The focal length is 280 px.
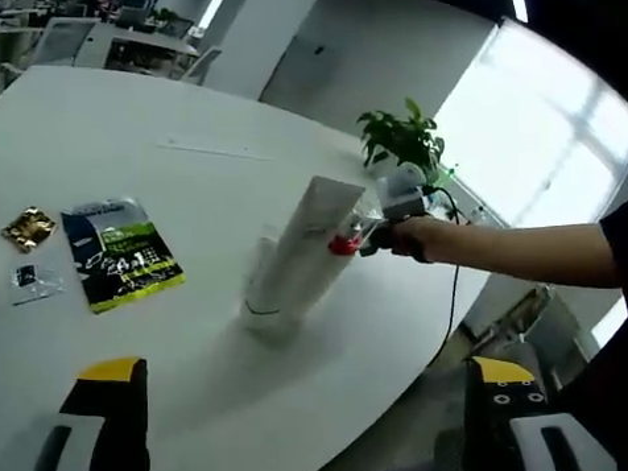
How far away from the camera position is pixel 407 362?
0.372 m

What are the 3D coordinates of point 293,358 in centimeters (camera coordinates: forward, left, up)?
(28.8, 2.2, -13.6)

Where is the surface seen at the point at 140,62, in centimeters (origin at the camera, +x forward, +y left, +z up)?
(268.5, 232.1, 234.3)

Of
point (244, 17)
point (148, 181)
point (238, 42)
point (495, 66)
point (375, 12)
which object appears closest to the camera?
point (148, 181)

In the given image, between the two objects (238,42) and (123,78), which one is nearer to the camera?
(123,78)

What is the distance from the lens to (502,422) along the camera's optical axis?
5.6 cm

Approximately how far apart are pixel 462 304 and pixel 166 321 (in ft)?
2.202

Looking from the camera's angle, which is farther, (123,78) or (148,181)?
(123,78)

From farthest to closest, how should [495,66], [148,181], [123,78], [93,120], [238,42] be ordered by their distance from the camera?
[238,42] → [495,66] → [123,78] → [93,120] → [148,181]

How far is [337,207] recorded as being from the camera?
22.1 cm

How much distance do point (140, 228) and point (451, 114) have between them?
2721mm

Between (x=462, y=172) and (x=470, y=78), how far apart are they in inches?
37.46

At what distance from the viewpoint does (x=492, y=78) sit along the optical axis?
6.262 ft

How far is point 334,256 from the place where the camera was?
262 millimetres

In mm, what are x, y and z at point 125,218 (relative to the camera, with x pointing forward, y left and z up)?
(296, 238, 22)

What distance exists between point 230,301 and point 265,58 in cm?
313.4

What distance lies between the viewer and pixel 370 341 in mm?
371

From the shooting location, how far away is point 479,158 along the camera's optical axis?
2.126m

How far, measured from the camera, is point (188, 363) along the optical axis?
0.722ft

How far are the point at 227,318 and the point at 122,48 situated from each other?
4394 millimetres

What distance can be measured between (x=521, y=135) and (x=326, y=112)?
221.0cm

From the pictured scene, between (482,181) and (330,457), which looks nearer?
(330,457)

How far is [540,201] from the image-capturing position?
70.07 inches
